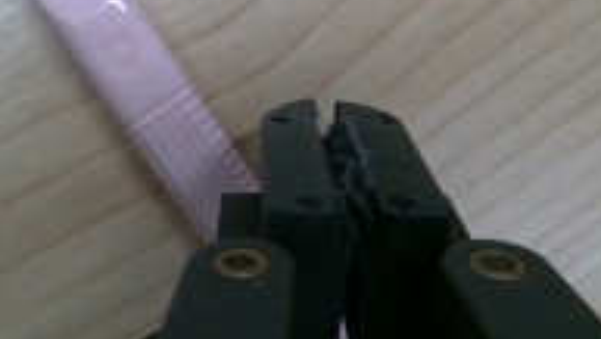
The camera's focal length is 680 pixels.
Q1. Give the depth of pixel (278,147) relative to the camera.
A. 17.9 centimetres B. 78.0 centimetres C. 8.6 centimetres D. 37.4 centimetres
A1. C

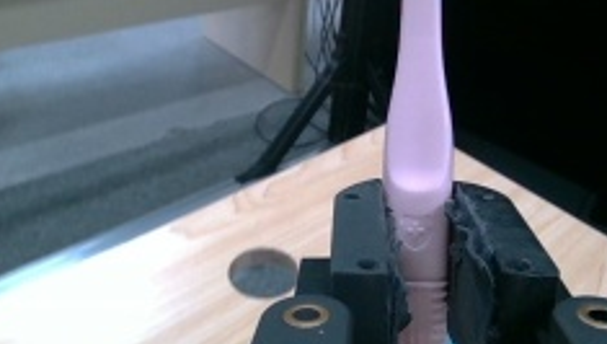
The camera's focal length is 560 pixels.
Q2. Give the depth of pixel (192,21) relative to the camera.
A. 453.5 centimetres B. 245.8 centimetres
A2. B

